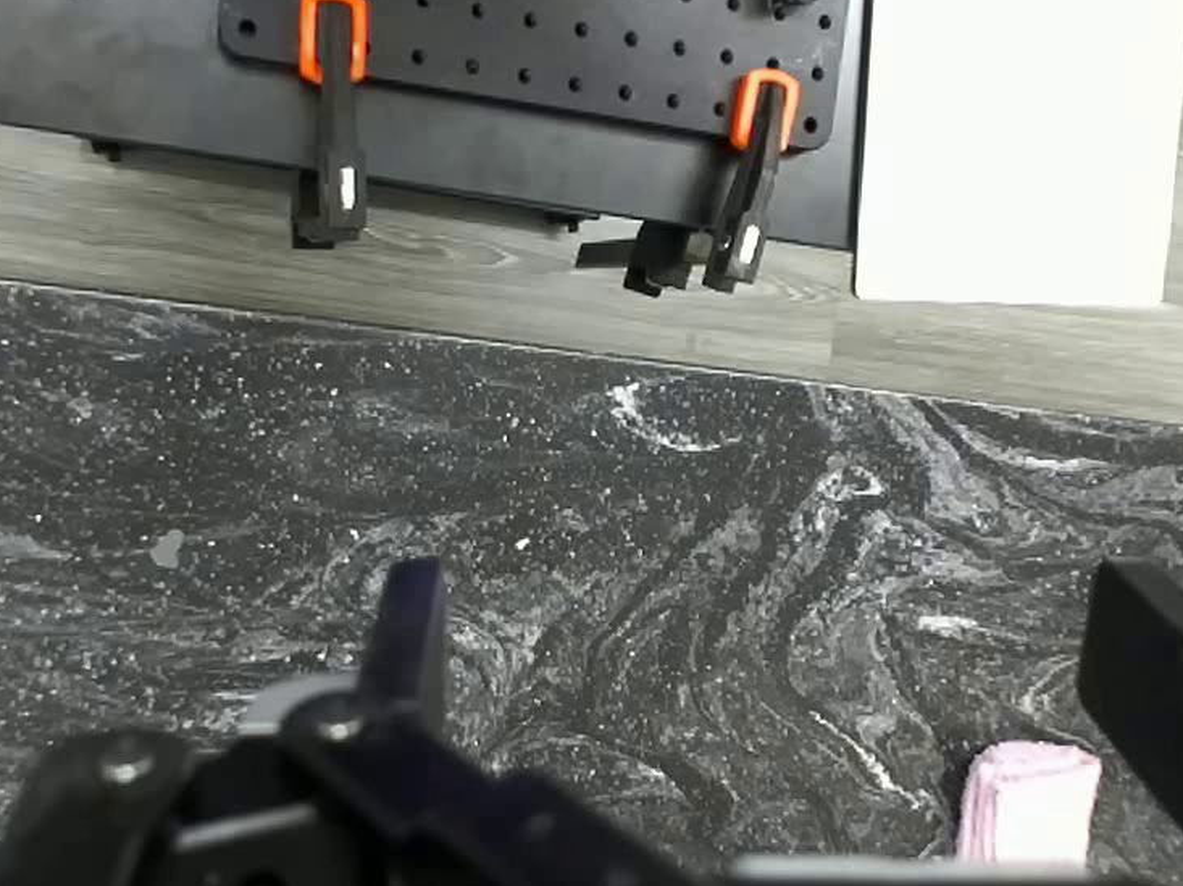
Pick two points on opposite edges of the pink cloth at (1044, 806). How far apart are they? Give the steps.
Actual size: about 7.1 cm
Edge pixels: (964, 796), (1092, 812)
Apparent size = sqrt((1092 - 964)^2 + (812 - 796)^2) = 129 px
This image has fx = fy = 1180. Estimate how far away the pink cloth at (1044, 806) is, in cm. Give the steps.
Depth = focal length * actual size / apparent size = 1180 * 7.1 / 129 = 64.9 cm
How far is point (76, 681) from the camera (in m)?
0.49
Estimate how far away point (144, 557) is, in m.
0.49
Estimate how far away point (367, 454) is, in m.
0.51
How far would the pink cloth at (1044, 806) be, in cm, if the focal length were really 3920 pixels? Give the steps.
Depth = focal length * actual size / apparent size = 3920 * 7.1 / 129 = 215.8 cm
